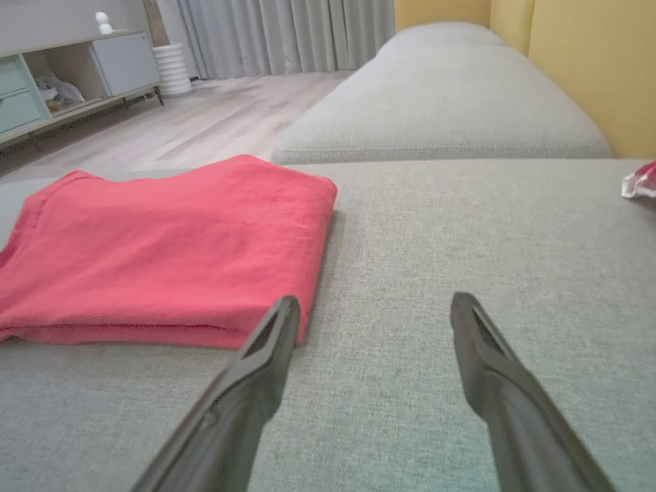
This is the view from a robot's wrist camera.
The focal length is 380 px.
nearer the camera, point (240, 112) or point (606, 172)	point (606, 172)
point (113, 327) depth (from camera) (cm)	21.3
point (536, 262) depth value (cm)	21.6
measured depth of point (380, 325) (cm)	19.3
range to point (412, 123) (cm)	59.6
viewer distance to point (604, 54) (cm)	65.0
